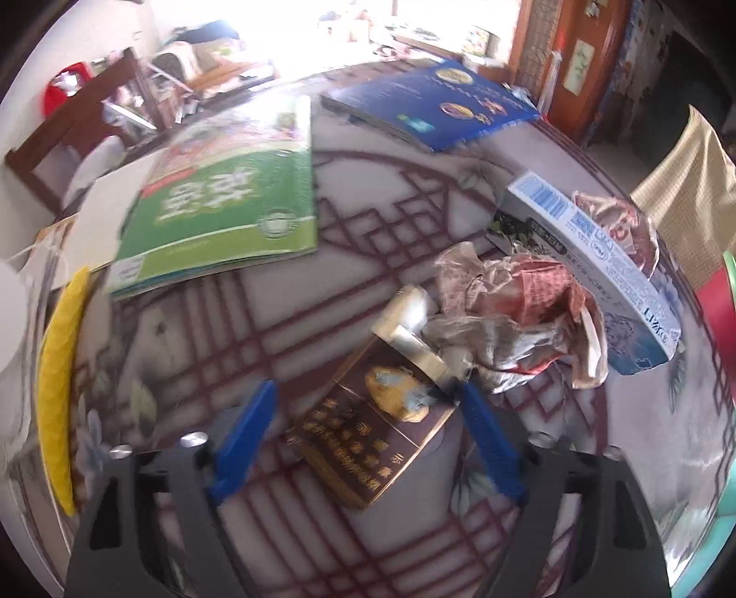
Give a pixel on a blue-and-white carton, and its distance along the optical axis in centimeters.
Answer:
(598, 249), 11.9 centimeters

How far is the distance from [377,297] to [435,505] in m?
0.12

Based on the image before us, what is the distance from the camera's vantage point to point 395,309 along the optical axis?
112 millimetres

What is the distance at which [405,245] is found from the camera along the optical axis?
177mm

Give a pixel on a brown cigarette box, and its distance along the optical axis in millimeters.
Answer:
[377,433], 104 millimeters

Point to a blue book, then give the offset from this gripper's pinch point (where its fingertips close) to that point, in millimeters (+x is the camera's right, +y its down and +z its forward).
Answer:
[433,106], offset (74, -265, 123)

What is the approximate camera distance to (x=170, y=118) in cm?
72.3

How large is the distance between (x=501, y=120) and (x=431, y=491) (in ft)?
1.20

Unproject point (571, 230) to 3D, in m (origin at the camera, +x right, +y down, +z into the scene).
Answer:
(0.114, -0.045, 0.124)

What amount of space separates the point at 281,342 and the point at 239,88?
1.86 m

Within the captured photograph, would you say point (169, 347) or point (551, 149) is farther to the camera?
point (551, 149)

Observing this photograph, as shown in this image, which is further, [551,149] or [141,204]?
[551,149]

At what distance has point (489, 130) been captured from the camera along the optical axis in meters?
0.24

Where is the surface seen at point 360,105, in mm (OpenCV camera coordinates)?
(-9, -223, 250)

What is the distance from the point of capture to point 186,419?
0.429 ft

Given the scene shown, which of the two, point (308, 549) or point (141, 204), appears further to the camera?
point (141, 204)

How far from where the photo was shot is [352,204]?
0.635 feet

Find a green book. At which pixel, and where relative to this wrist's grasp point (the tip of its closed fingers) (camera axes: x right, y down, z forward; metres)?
[221,203], offset (-0.112, -0.116, 0.054)

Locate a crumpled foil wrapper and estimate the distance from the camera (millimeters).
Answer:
[506, 313], 100 millimeters

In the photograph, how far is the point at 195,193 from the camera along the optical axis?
0.624 ft

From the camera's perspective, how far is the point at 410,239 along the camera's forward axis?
0.18 metres

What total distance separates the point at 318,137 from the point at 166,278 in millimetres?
190
